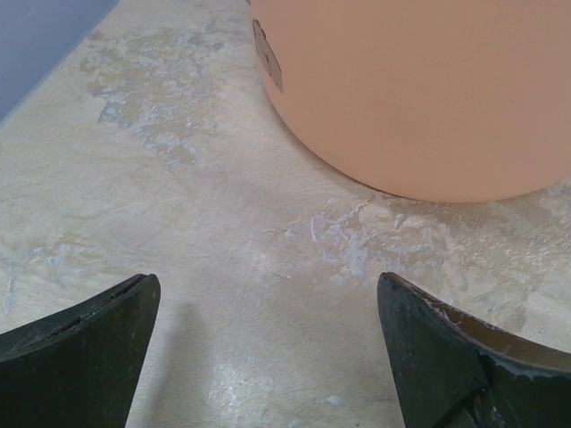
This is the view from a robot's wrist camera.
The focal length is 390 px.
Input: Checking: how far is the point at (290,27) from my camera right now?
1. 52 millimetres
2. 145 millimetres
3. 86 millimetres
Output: 2.
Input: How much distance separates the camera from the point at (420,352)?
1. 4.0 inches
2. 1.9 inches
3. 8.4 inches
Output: 1.
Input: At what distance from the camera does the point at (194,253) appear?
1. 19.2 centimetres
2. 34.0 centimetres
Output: 1.
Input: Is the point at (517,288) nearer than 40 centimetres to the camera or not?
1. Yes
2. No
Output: 1.
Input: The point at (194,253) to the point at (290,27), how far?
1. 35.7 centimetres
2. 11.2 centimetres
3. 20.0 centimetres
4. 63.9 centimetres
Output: 2.
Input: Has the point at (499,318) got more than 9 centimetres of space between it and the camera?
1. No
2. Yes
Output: 2.
